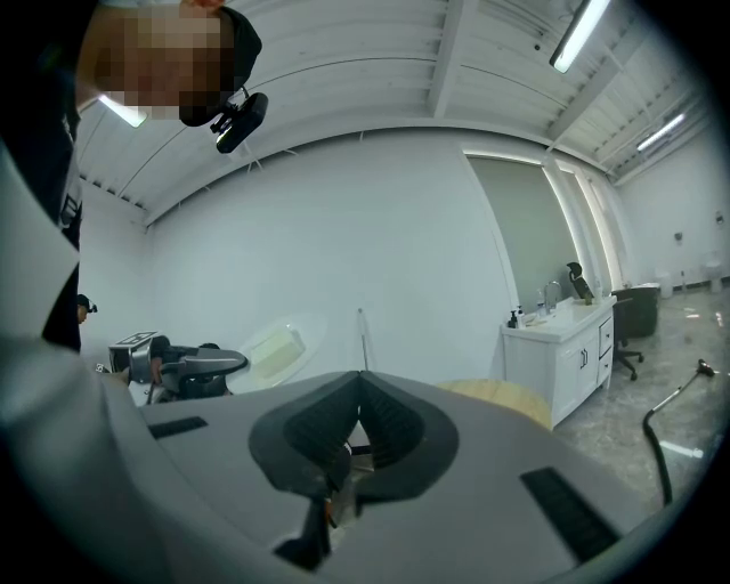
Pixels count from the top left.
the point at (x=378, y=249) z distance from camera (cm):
117.9
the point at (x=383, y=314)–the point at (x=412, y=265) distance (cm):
38.6
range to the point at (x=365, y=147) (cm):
131.2
